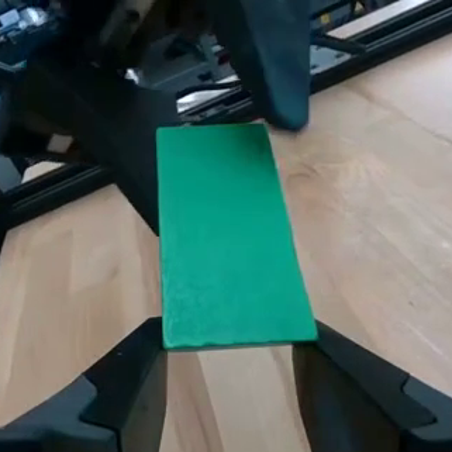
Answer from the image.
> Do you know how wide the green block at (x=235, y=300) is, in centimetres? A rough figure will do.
Close to 3 cm.
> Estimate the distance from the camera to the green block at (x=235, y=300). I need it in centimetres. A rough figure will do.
About 9 cm from the camera.
